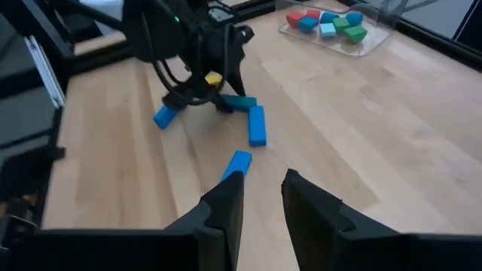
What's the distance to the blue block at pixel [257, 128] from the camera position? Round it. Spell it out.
Thirty-eight centimetres
